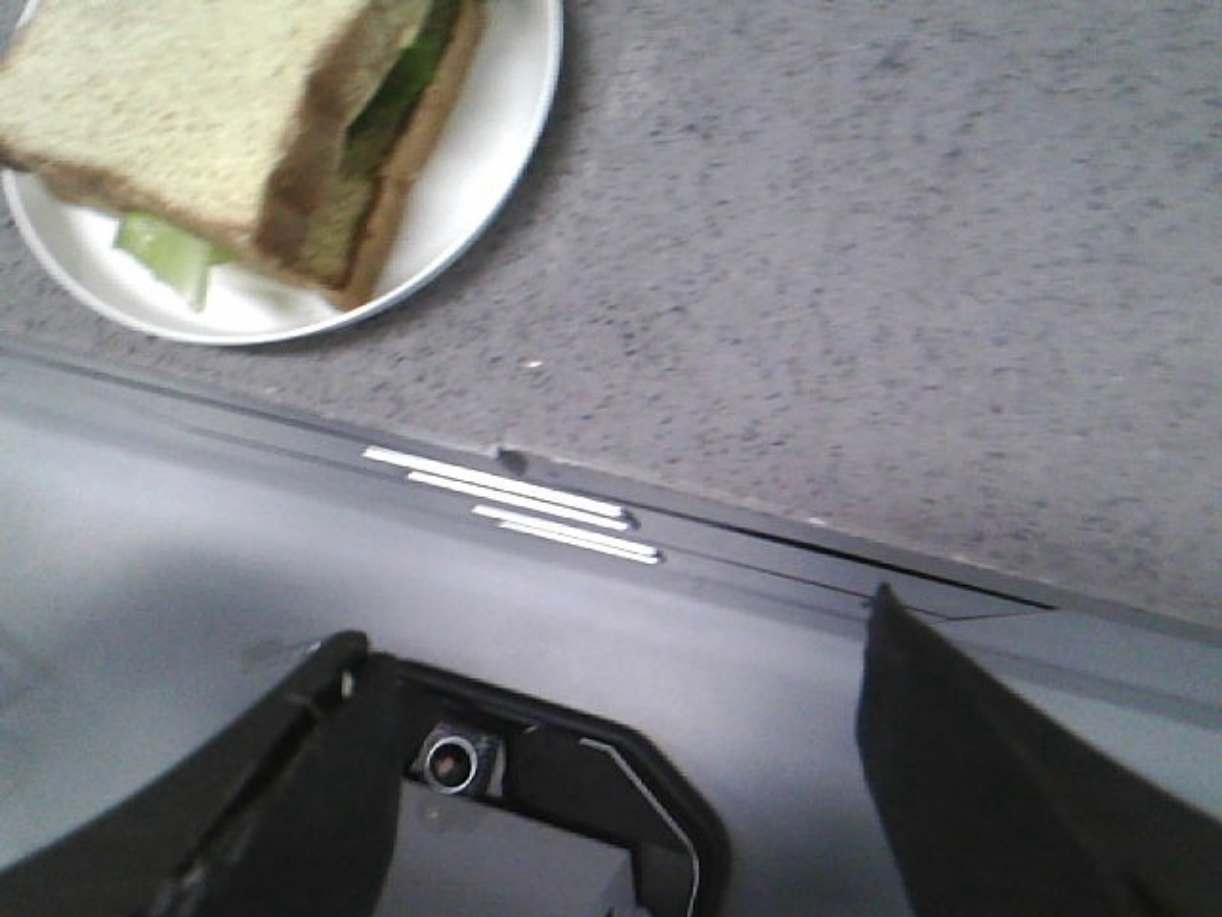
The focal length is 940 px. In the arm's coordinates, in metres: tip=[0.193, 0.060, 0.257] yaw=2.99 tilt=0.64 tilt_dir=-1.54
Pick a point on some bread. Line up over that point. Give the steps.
Bread: at (197, 113)
Where the gripper would land: (749, 696)
Offset right in the image: about -0.116 m
Offset up in the image: about 0.146 m
Image right, in the arm's axes = (cos(yaw), sin(yaw)) = (cos(2.99), sin(2.99)) = (-0.989, 0.151)
Image up, in the arm's axes = (-sin(yaw), cos(yaw)) = (-0.151, -0.989)
Move = offset right * image right + offset up * image up = -0.116 * (-0.989, 0.151) + 0.146 * (-0.151, -0.989) = (0.093, -0.162) m
Goal = tip + move = (0.193, 0.060) + (0.093, -0.162) = (0.286, -0.102) m
Distance to move = sqrt(0.093^2 + (-0.162)^2) = 0.187 m
Lined up already (within 0.02 m)? 0.187 >= 0.02, so no
